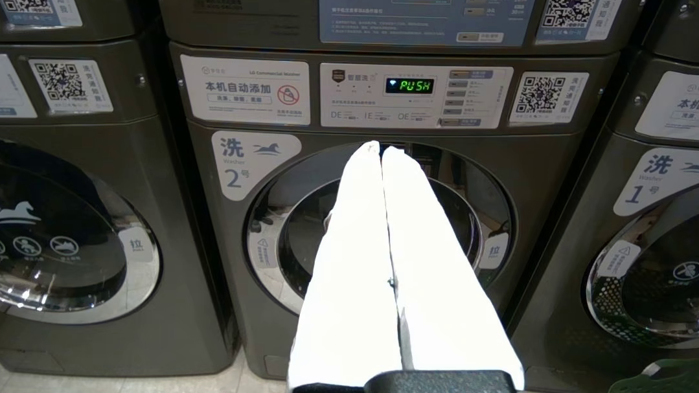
> How far off is the green plastic laundry basket near (677,391) from whoever took this picture?
1) 41.2 in
2) 88.8 in
3) 191.7 in
1
> Hey, which is nearer the camera, pixel (49,362) or pixel (473,215)?
1) pixel (49,362)
2) pixel (473,215)
2
> Hey, which is nearer the camera, pixel (131,356) or pixel (271,184)?
1) pixel (271,184)
2) pixel (131,356)
1
> How far does the green plastic laundry basket near (677,391) sit from pixel (49,362)?
1) 63.7 in
2) 131.6 in
1
> How far back from pixel (333,23) is pixel (32,379) along the optical axis?
1) 17.6 in
2) 25.3 in
2
> Quick one: depth of pixel (605,45)?
1) 23.9 in
2) 33.9 in
1
